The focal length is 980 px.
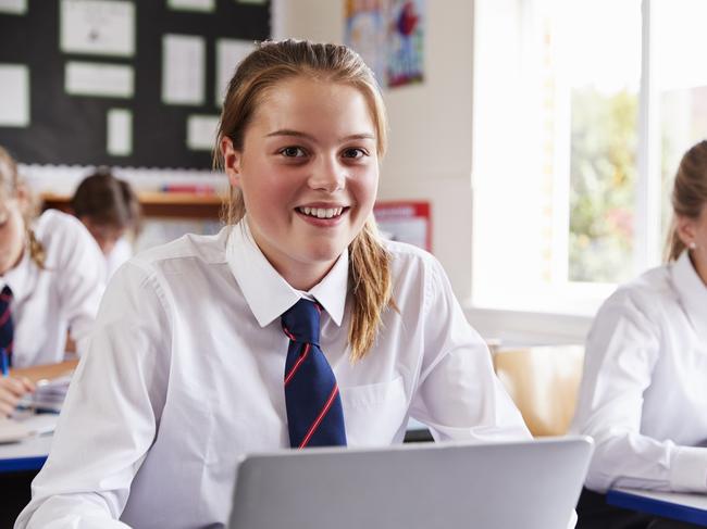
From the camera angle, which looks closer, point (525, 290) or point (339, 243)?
point (339, 243)

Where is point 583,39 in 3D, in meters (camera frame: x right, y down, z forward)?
(0.90, -0.88, 3.85)

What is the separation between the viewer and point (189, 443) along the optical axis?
4.58 feet

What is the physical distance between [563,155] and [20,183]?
2.20 meters

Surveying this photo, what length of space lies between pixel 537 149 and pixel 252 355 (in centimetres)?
281

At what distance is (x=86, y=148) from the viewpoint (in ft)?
16.0

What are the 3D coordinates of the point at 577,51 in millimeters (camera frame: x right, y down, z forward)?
(887, -846, 3889)

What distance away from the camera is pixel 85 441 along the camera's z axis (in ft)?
4.18

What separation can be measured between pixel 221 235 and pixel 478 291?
2.54m

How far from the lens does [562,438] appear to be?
0.96m

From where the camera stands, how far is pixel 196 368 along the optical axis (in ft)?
4.62

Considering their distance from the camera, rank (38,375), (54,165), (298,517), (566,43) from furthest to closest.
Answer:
(54,165) > (566,43) > (38,375) > (298,517)

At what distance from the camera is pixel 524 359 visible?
246 centimetres

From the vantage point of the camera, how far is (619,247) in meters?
3.67

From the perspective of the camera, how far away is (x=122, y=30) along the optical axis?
494cm

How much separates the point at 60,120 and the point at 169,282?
3657 mm

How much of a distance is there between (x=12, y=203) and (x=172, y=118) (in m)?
2.51

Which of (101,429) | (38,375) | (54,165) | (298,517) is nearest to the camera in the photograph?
(298,517)

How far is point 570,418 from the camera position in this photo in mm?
2516

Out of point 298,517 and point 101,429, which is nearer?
point 298,517

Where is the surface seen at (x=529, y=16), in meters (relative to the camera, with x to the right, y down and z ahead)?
(0.72, -1.02, 4.03)

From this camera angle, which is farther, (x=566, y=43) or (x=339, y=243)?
(x=566, y=43)

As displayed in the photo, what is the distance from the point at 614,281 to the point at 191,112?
8.06 ft
